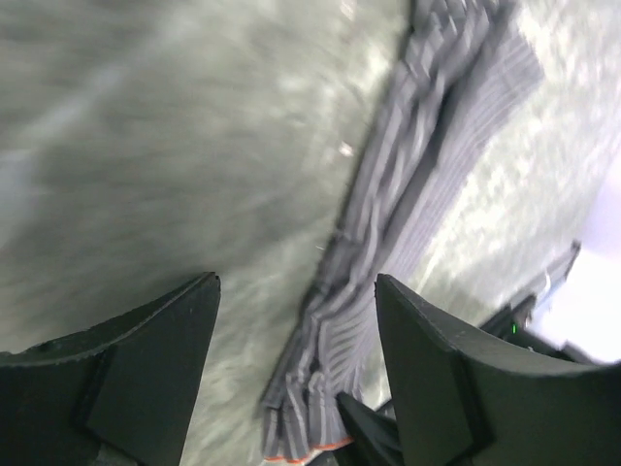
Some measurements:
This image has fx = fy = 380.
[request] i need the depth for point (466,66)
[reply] roughly 17.5 cm
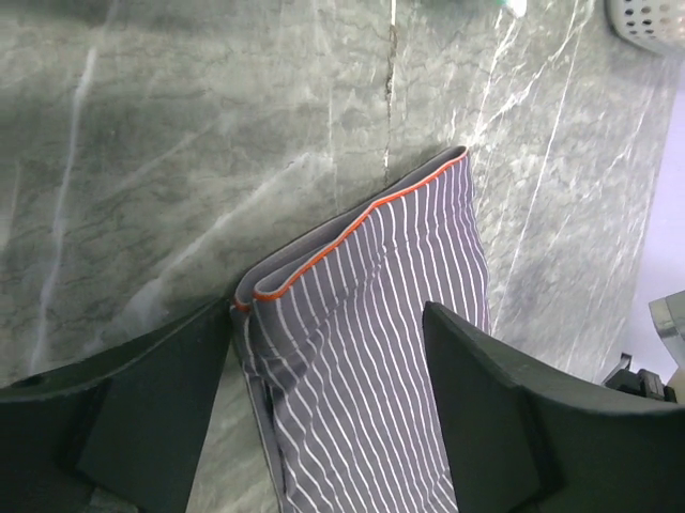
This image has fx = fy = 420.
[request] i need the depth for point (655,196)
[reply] roughly 62.8 cm
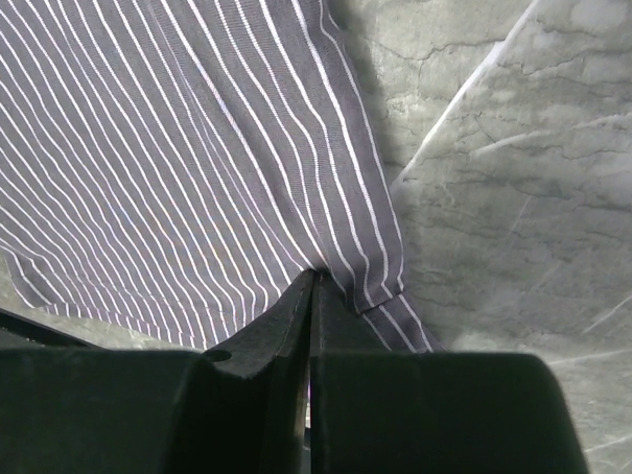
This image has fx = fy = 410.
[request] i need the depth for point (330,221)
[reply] roughly 13.5 cm
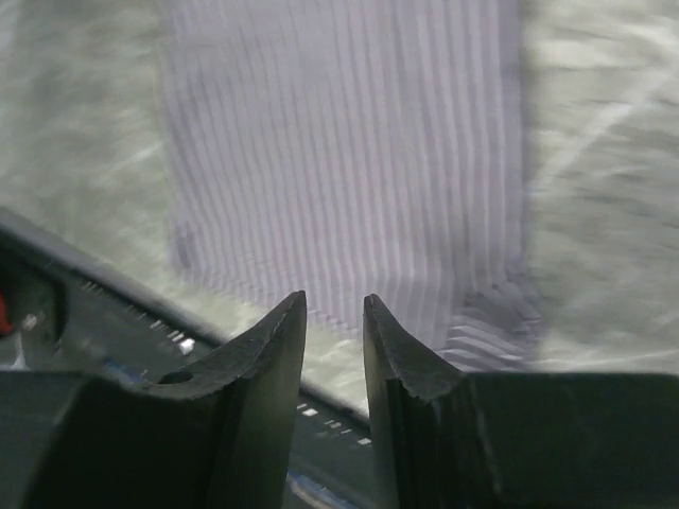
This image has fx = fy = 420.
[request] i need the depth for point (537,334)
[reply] roughly 19.3 cm
